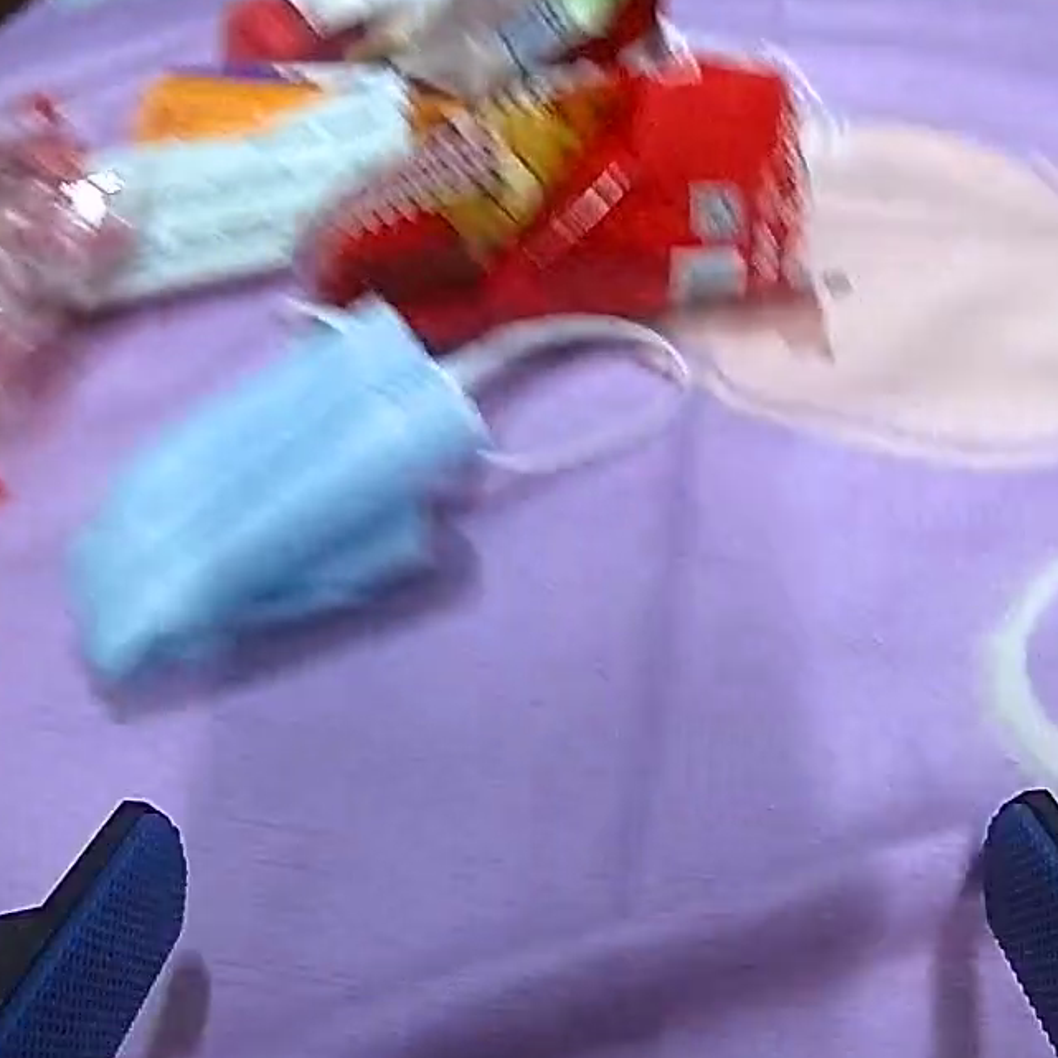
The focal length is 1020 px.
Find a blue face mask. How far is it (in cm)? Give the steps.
Pixel: (284, 502)
Edges: (291, 348), (420, 569)
Size in pixels = √((420 − 291)² + (569 − 348)²) = 256 px
Real size ≈ 4.1 cm
Depth = focal length × real size ÷ size in pixels = 1020 × 4.1 ÷ 256 = 16.3 cm
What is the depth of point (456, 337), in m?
0.200
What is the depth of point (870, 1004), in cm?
11.4
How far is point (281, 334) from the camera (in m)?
0.230
